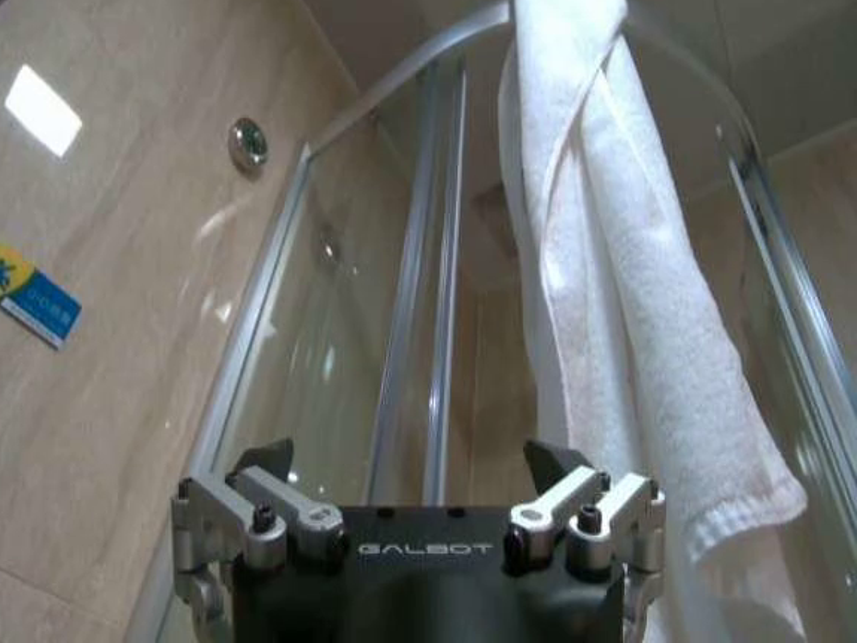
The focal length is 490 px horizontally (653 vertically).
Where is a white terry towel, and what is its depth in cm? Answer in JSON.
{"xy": [637, 366], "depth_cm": 37.2}
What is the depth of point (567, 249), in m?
0.444
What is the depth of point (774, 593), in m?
0.283
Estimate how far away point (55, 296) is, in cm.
68.1
